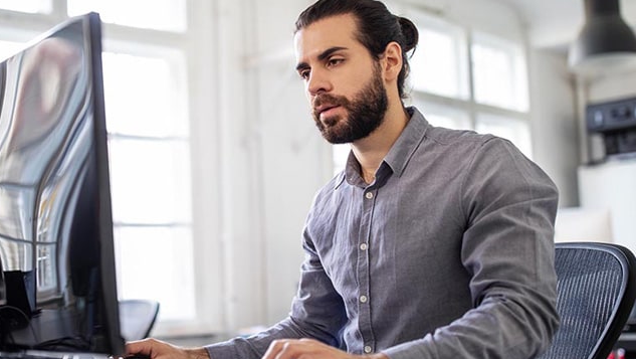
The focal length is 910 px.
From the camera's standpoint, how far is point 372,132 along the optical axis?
5.36 ft

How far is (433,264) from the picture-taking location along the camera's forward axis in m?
1.43

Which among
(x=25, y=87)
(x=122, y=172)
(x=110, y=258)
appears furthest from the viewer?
(x=122, y=172)

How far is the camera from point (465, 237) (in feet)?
4.47

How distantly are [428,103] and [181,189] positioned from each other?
7.08 feet

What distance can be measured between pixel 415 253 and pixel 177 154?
345cm

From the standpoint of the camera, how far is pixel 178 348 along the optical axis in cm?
144

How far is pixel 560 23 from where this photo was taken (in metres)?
7.12

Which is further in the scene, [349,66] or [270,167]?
[270,167]

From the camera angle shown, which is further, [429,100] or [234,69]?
[429,100]

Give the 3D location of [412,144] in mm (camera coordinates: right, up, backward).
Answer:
(164, 61, -1590)

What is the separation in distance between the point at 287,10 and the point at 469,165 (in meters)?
3.96

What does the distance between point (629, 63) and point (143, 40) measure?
2791 mm

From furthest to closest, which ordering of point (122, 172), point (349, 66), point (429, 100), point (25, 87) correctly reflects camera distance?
point (429, 100), point (122, 172), point (349, 66), point (25, 87)

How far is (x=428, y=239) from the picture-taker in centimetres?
143

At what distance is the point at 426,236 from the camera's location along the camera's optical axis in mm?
1436

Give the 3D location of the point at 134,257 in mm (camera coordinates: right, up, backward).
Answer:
(-922, -393, -4551)

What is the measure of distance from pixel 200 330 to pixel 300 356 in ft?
12.1

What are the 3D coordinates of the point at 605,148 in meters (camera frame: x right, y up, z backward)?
(2.24, 0.24, -7.16)

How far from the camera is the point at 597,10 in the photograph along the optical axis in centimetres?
534

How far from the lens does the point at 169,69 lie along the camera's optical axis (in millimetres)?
4811

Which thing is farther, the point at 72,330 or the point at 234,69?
the point at 234,69

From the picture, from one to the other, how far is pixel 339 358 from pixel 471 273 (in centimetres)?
38
